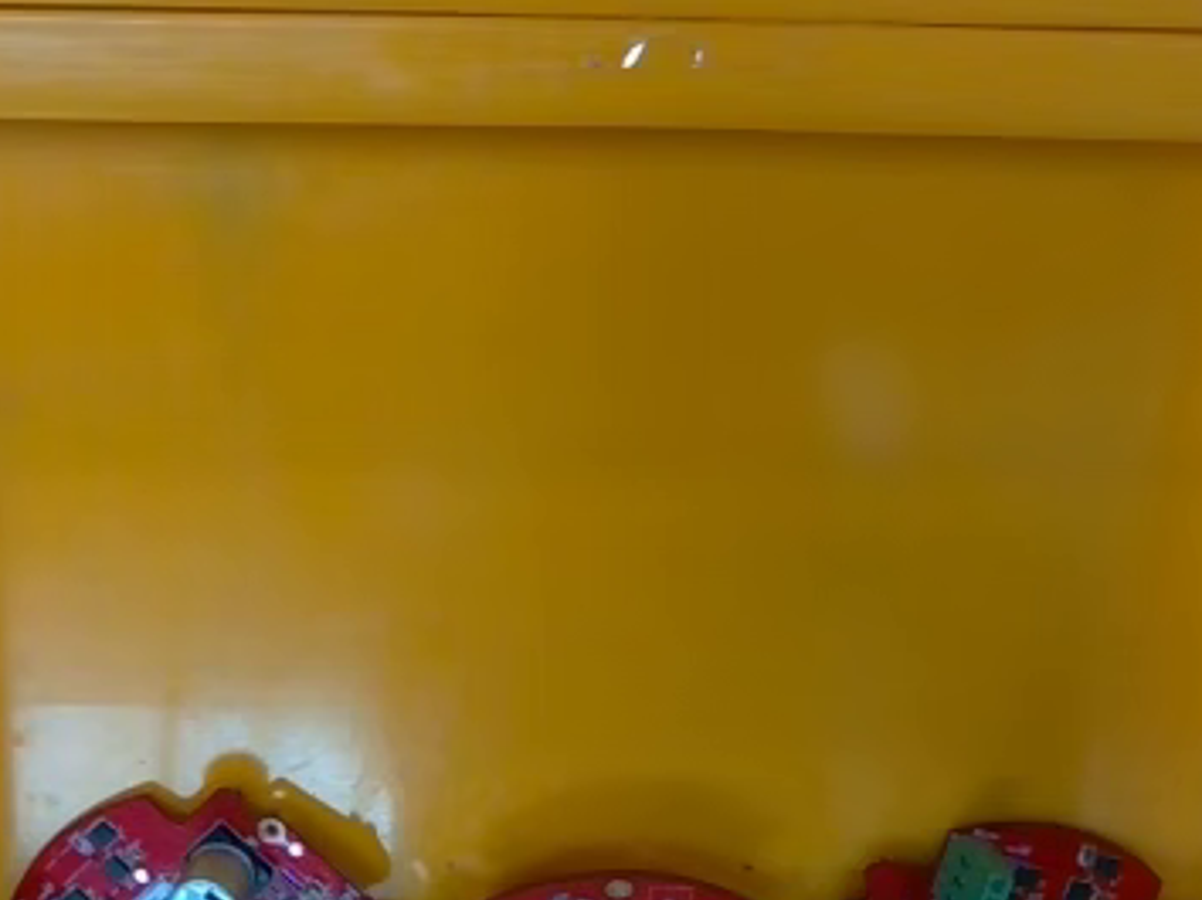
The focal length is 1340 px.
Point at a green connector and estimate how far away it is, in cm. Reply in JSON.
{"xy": [972, 888], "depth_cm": 30.1}
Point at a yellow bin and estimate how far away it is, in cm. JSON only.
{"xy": [395, 164], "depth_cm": 25.3}
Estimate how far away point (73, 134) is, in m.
0.25
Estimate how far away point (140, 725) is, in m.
0.29
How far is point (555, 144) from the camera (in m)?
0.25
